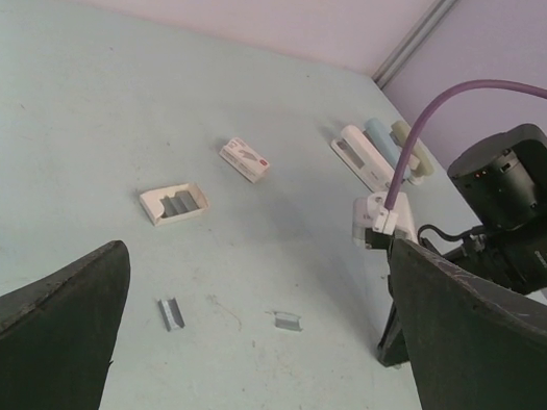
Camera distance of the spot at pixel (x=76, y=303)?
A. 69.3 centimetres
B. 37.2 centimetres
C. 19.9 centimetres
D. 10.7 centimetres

D. 10.7 centimetres

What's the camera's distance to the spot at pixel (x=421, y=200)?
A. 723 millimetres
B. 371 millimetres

A. 723 millimetres

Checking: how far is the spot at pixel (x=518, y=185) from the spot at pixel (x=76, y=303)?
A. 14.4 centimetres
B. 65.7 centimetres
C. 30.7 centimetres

C. 30.7 centimetres

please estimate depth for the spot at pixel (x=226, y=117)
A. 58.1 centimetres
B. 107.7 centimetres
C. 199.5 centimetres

A. 58.1 centimetres

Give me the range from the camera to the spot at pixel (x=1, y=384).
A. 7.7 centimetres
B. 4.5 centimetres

A. 7.7 centimetres

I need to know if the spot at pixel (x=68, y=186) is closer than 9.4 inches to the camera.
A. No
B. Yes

A. No

